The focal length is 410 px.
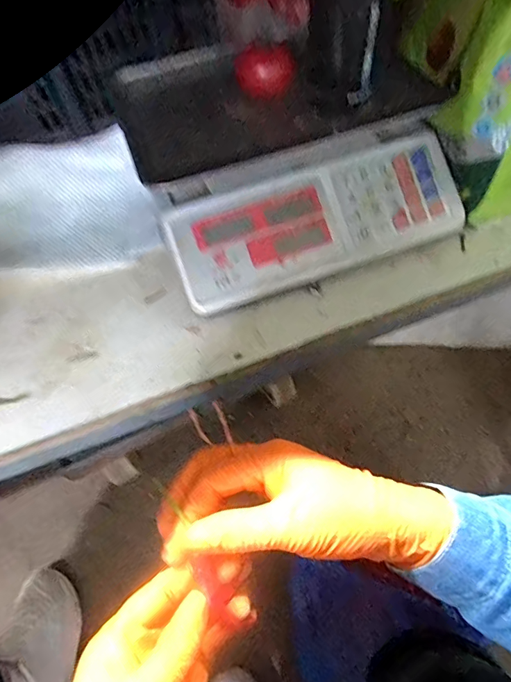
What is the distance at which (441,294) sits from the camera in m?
0.440

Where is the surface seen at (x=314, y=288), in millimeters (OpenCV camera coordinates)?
(65, -58, 448)

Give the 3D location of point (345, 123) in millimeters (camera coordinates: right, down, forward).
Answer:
(99, -239, 447)

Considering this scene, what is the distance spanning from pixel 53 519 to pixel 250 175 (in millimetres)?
708

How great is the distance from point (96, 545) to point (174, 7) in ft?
2.733

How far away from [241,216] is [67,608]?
0.671m

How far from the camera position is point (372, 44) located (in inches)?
15.55

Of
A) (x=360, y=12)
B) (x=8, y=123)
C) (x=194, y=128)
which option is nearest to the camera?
(x=360, y=12)

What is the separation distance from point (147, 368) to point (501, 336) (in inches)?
28.49

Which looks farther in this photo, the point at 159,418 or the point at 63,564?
the point at 63,564

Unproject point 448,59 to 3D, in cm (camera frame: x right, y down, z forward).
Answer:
(19.6, -28.6, 41.3)

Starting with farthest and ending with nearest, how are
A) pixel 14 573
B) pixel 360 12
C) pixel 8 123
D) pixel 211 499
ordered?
pixel 14 573 > pixel 8 123 > pixel 360 12 > pixel 211 499

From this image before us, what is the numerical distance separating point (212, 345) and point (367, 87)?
0.315 meters

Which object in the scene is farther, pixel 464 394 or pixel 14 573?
pixel 464 394

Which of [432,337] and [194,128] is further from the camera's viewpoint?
[432,337]

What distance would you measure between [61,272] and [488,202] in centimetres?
50.1

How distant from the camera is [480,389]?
83.9 cm

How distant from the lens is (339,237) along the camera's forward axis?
43.3 centimetres

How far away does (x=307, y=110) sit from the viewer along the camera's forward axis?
44.3 centimetres

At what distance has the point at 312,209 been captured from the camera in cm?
43.2

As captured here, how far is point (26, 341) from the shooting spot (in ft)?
1.451

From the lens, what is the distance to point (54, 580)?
0.675 meters

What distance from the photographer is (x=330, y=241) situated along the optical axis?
17.00 inches
